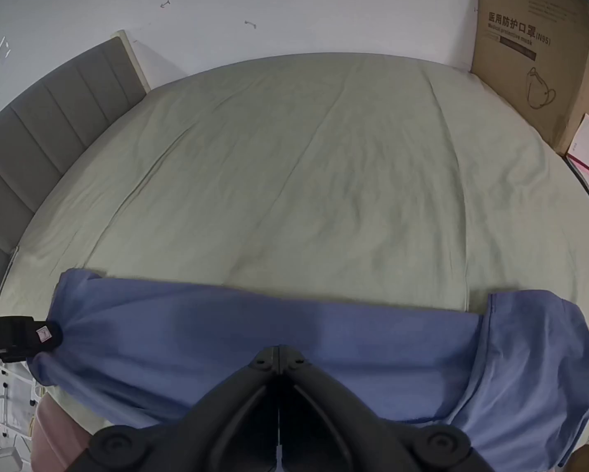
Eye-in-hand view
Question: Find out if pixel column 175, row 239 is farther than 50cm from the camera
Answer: No.

